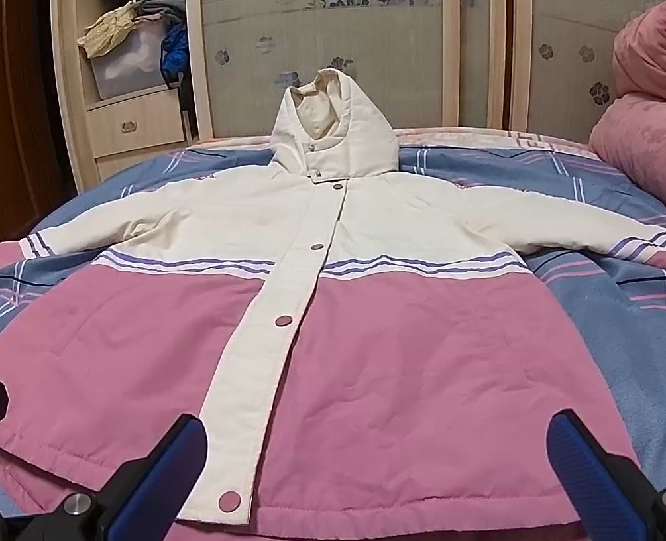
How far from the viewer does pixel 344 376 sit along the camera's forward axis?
27.7cm

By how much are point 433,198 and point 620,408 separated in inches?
16.40

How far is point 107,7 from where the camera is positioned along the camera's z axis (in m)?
1.205

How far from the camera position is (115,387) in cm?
27.1

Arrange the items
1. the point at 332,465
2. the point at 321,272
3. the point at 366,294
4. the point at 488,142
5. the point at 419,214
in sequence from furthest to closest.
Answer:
the point at 488,142 > the point at 419,214 > the point at 321,272 > the point at 366,294 > the point at 332,465

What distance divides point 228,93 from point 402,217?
90.8cm

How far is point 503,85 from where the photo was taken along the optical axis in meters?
1.091

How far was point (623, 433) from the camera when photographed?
0.652ft

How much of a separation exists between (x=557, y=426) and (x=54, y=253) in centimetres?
61.2

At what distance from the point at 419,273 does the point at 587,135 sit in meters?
1.110

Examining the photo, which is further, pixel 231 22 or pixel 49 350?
pixel 231 22

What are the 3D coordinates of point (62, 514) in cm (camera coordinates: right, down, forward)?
(-5.8, 4.8, 5.9)

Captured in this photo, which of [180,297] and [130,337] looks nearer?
[130,337]

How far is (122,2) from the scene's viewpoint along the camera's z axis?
1.193 m

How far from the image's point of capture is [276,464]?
0.223 metres

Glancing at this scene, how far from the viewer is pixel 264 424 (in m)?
0.247

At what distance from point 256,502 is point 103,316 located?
0.783ft

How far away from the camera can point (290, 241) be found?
19.77 inches

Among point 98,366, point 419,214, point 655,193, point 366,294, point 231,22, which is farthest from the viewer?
point 231,22

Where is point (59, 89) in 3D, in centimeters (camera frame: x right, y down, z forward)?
(-102.1, -67.4, 114.6)

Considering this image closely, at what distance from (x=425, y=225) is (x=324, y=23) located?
870 millimetres

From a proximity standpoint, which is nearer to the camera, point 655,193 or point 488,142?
point 655,193

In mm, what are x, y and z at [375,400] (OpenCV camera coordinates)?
(27, 85, 257)
